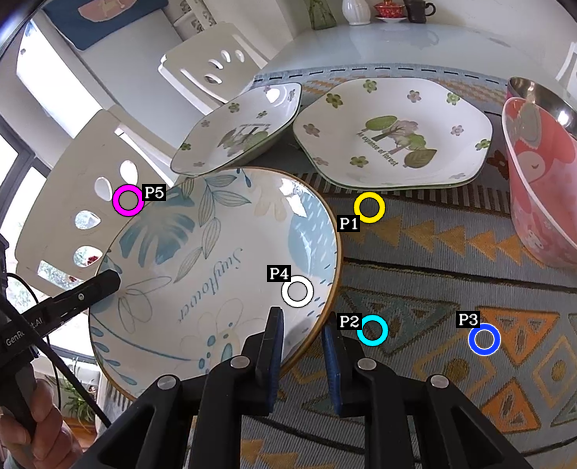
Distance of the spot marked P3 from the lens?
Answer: approximately 10.6 centimeters
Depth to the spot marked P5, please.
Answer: approximately 37.3 centimeters
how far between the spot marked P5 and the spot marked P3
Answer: approximately 51.9 centimeters
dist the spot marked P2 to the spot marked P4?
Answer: approximately 5.5 centimeters
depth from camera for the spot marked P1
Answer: approximately 18.6 centimeters
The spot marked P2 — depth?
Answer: approximately 14.0 centimeters
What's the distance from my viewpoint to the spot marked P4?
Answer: approximately 14.5 centimeters
